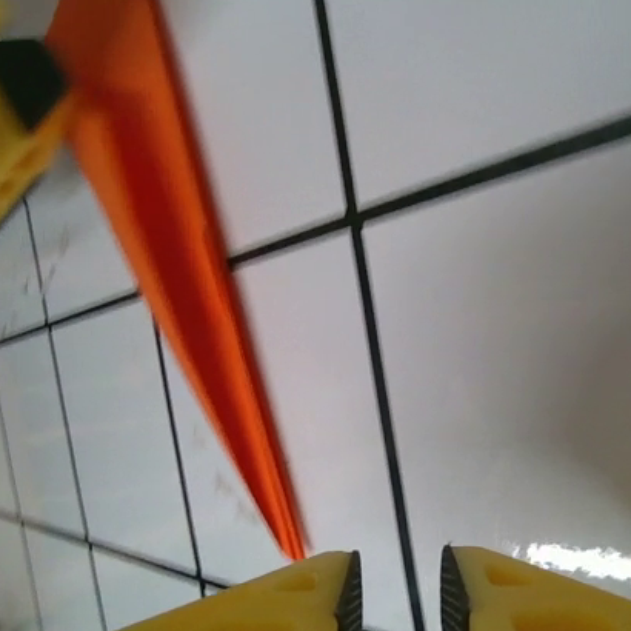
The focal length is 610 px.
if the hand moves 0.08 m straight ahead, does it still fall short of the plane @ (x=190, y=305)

yep

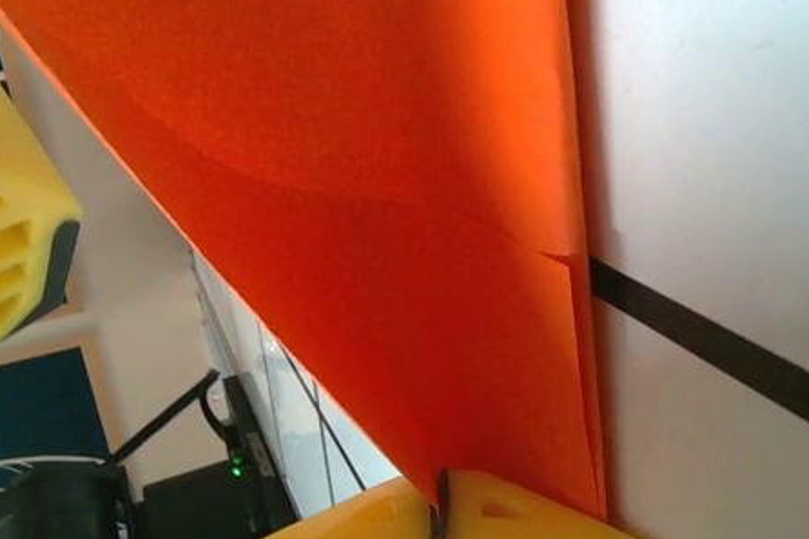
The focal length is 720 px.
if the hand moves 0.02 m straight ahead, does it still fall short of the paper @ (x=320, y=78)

nope

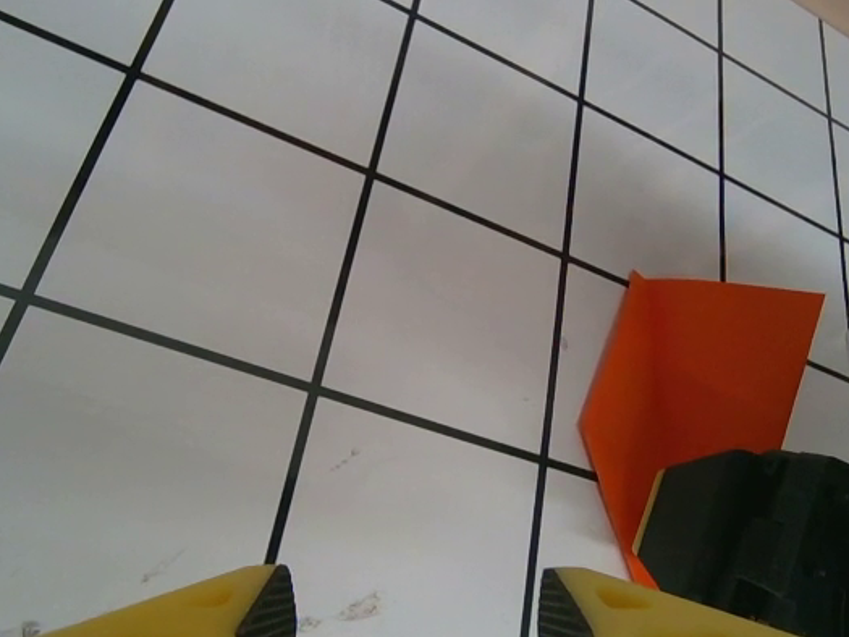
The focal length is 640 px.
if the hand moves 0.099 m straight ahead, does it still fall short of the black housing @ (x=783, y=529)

nope

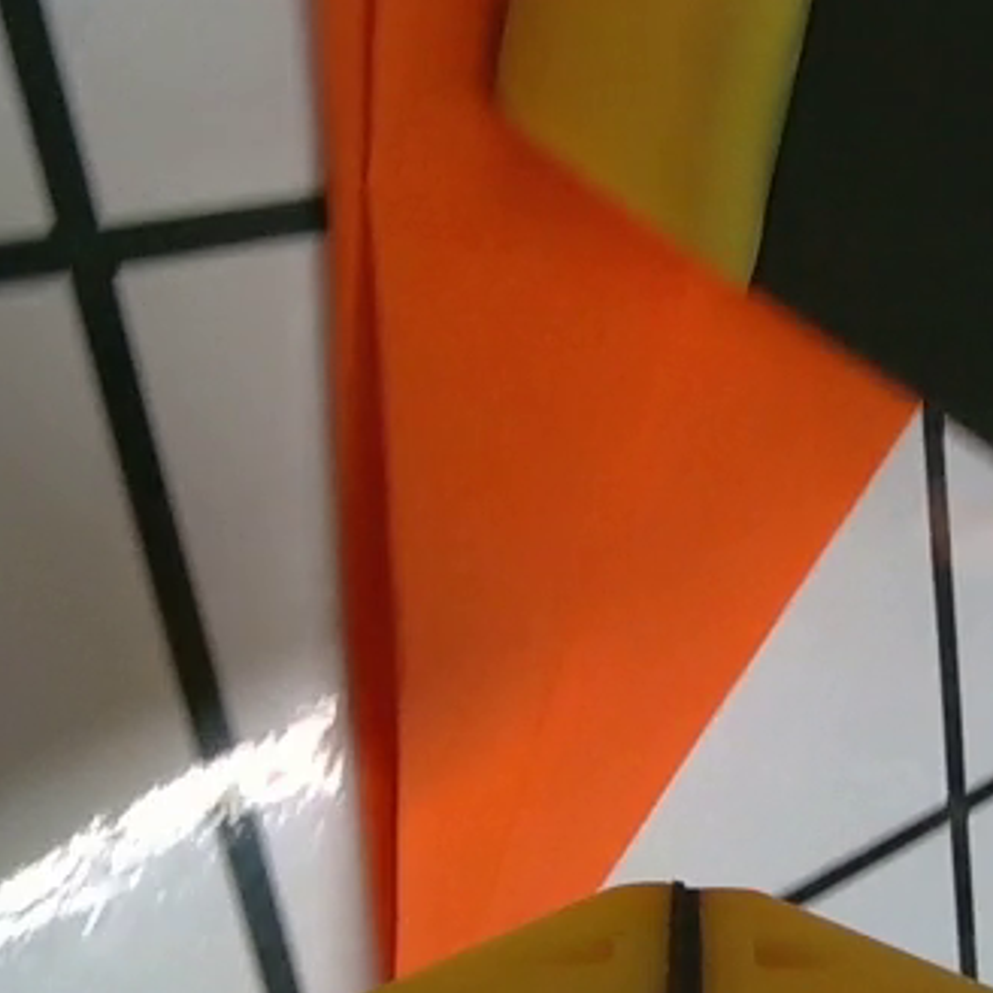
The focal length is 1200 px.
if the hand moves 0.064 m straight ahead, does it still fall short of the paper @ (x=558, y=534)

nope

